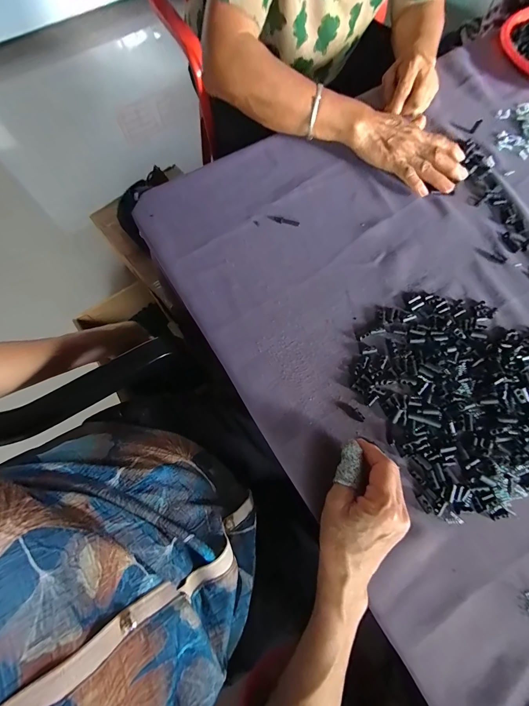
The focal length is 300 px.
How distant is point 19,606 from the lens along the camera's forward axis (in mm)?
161

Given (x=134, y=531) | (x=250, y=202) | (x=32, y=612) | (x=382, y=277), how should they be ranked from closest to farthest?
1. (x=32, y=612)
2. (x=134, y=531)
3. (x=382, y=277)
4. (x=250, y=202)

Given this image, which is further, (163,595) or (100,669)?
(163,595)

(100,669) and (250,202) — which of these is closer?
(100,669)

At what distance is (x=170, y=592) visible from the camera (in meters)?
0.22

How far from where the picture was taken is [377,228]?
1.374 ft

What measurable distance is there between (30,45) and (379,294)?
2132 mm

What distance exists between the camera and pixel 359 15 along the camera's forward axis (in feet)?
1.80

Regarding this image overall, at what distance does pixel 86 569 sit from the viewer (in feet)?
0.64

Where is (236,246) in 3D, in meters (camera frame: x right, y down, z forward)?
(-0.039, -0.146, 0.414)

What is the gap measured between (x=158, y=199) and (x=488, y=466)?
535mm

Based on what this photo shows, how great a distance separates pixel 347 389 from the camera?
347 millimetres

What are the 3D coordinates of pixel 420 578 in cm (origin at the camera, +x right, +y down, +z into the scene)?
(15.0, 21.7, 29.1)

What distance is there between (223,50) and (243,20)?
4.5 cm

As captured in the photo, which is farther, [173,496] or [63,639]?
[173,496]

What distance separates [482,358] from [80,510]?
437 mm

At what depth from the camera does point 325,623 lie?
0.24 meters

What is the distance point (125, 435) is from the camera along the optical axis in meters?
0.35

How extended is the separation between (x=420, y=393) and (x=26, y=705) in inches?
14.72

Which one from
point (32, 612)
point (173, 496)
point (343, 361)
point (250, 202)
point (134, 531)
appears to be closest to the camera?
point (32, 612)

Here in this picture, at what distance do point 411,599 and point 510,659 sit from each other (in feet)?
0.31

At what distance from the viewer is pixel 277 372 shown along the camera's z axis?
355mm

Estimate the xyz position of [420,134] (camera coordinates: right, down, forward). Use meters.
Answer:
(0.222, -0.311, 0.430)
